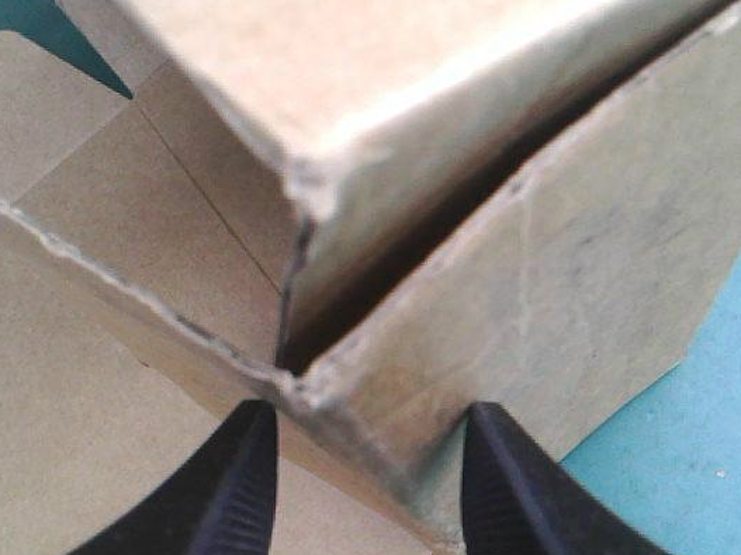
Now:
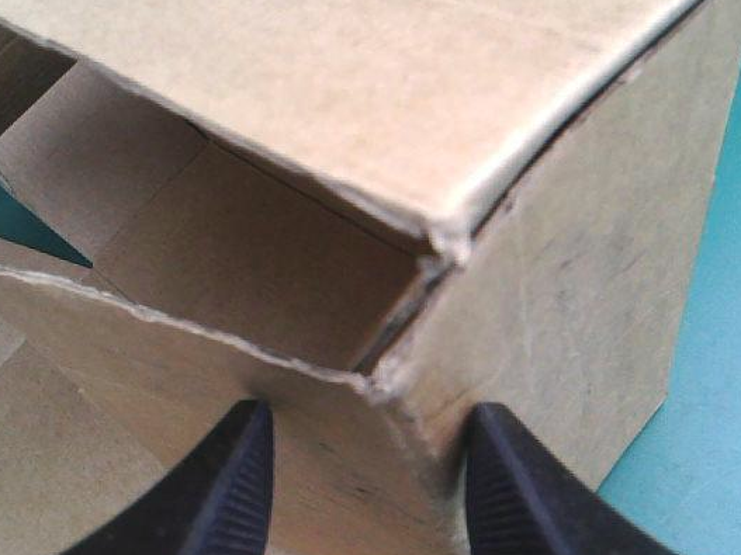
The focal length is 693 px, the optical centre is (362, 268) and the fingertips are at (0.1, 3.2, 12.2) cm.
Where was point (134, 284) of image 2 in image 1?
[171, 124]
